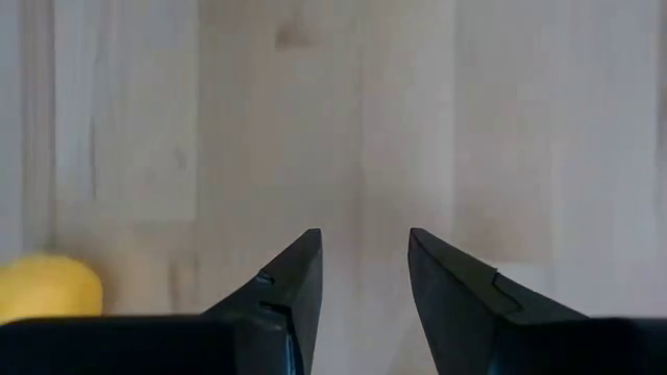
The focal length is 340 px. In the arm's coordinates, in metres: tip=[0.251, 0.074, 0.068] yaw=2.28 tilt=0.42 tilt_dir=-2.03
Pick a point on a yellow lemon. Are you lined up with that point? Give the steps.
Yellow lemon: at (49, 284)
Where the gripper would land: (376, 226)
Gap right in the image ~ -0.150 m
Gap up in the image ~ -0.027 m
Image right, in the arm's axes = (cos(yaw), sin(yaw)) = (cos(2.28), sin(2.28)) = (-0.651, 0.759)
Image up, in the arm's axes = (-sin(yaw), cos(yaw)) = (-0.759, -0.651)
Move = gap right * image right + gap up * image up = -0.150 * (-0.651, 0.759) + (-0.027) * (-0.759, -0.651) = (0.118, -0.096) m
Target = tip + move = (0.251, 0.074) + (0.118, -0.096) = (0.369, -0.022) m
Length of the move = sqrt(0.118**2 + (-0.096)**2) = 0.152 m
Lined up (within 0.02 m)? 0.152 >= 0.02, so no
